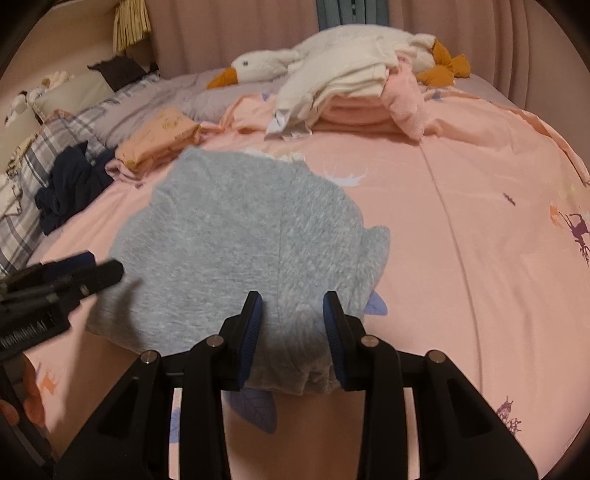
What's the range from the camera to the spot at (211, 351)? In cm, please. Close to 6.9 cm.
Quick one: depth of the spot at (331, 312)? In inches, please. The depth is 3.9 in.
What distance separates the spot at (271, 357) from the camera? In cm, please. The depth is 11.1 cm.
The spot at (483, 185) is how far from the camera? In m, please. 0.233 m or so.
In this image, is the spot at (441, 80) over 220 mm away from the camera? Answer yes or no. Yes
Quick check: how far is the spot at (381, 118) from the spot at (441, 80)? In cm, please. About 33.6 cm, straight-line.
